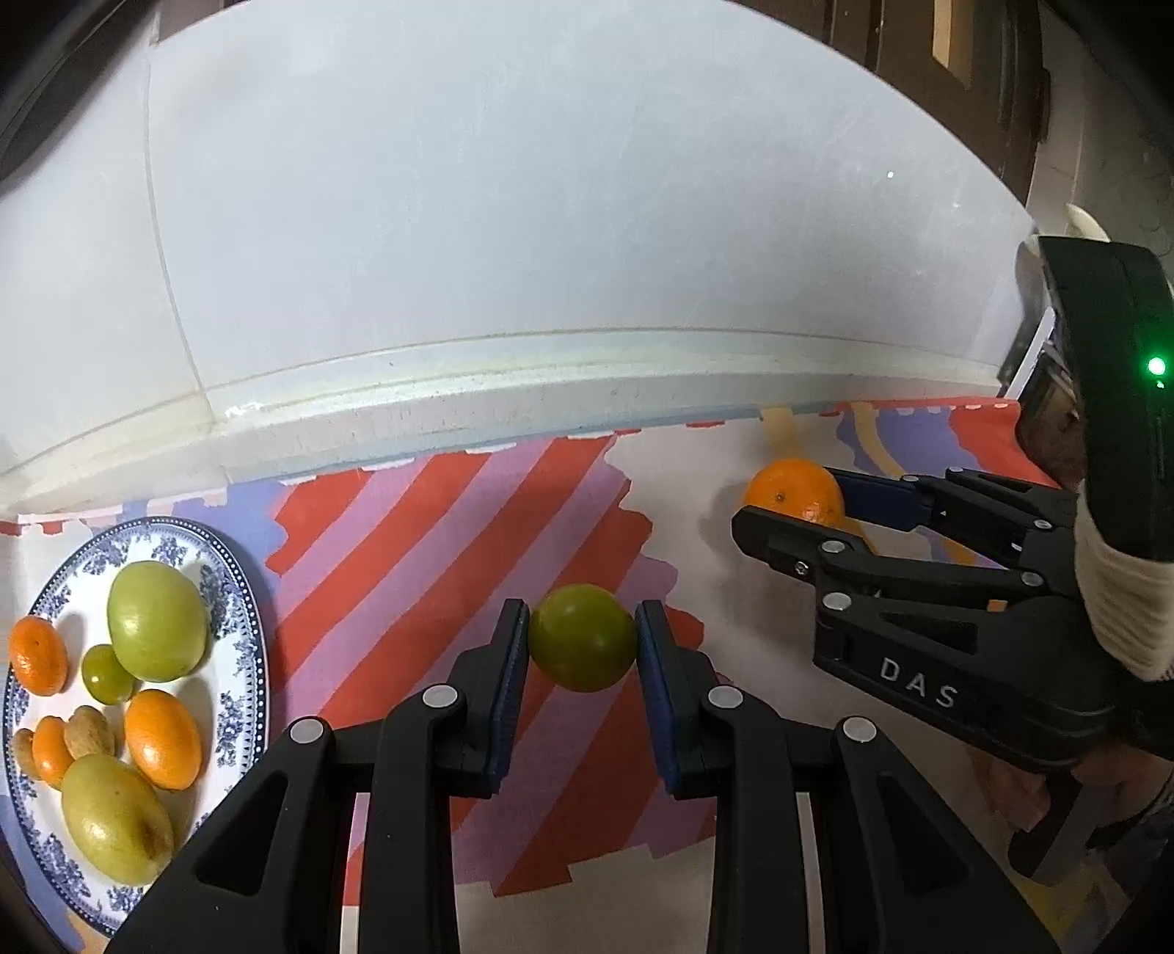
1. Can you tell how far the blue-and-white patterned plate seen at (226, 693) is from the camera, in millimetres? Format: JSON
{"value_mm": 118}
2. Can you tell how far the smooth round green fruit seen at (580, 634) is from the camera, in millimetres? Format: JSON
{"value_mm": 104}
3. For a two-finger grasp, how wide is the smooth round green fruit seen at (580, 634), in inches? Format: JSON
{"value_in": 1.1}
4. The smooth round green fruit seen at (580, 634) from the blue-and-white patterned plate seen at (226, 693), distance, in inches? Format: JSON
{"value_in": 5.5}
